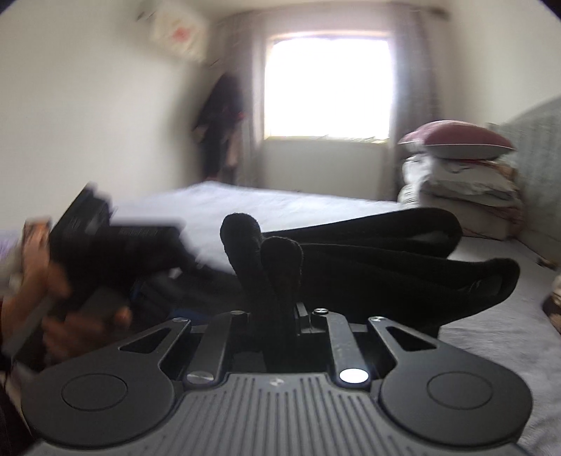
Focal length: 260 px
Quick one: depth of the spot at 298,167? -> 272.9 centimeters
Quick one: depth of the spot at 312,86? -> 253.3 centimeters
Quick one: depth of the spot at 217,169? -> 270.5 centimeters
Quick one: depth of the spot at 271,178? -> 284.6 centimeters
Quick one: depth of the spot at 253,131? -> 263.4 centimeters
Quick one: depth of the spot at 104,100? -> 147.4 centimeters
